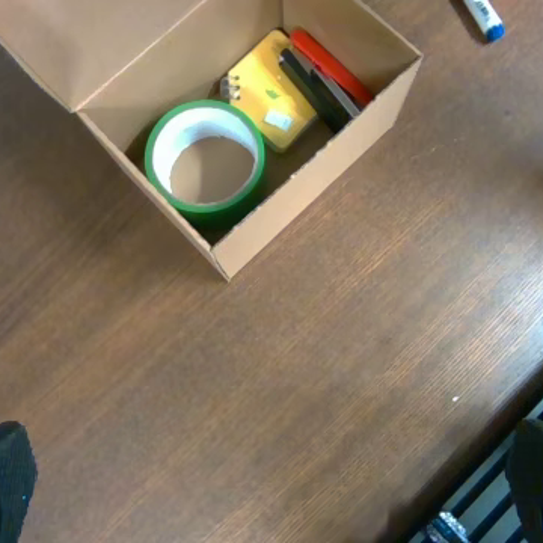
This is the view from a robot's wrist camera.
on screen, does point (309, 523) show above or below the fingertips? below
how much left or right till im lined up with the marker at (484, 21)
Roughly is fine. right 18 centimetres
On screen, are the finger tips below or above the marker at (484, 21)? below
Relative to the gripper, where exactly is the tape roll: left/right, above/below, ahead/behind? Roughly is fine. left 6 centimetres, up 1 centimetre, forward 33 centimetres
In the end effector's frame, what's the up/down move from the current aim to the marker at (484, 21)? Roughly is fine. up 8 centimetres
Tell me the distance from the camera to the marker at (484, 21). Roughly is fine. roughly 42 centimetres
